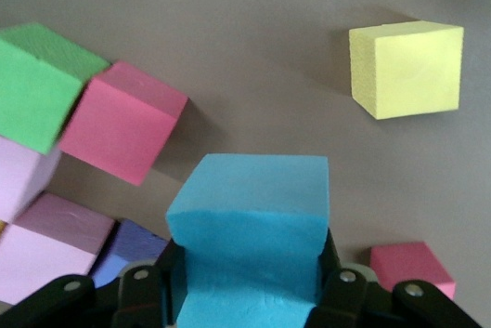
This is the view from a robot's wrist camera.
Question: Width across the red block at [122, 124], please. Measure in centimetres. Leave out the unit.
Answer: 6.0

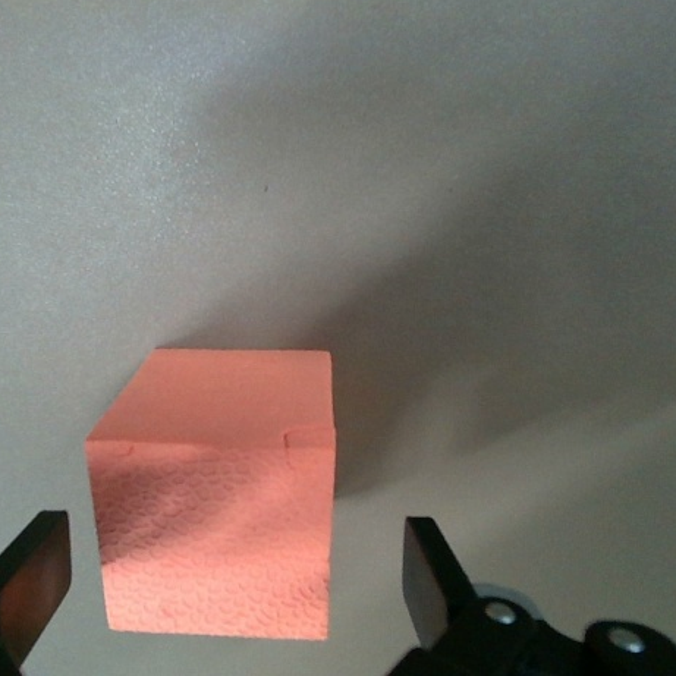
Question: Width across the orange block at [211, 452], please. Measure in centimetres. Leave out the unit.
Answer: 5.8

